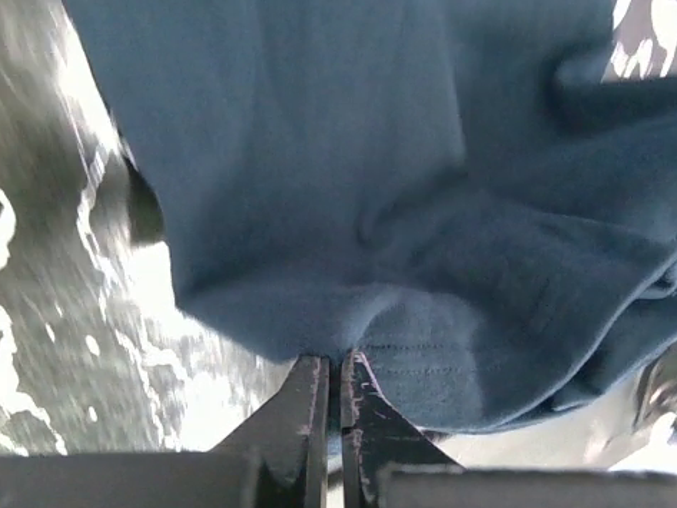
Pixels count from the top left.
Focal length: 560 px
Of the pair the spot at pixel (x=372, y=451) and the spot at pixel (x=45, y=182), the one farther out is the spot at pixel (x=45, y=182).
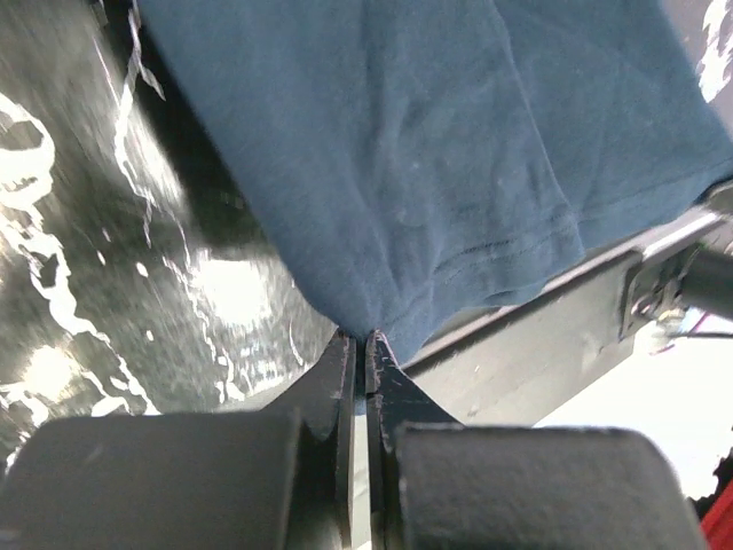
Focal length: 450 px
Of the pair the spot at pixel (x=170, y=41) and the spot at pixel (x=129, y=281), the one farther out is the spot at pixel (x=129, y=281).
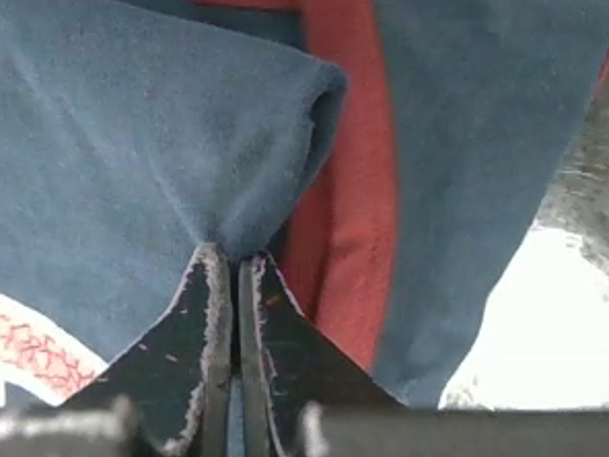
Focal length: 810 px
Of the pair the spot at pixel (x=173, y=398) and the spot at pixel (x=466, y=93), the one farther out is the spot at pixel (x=466, y=93).
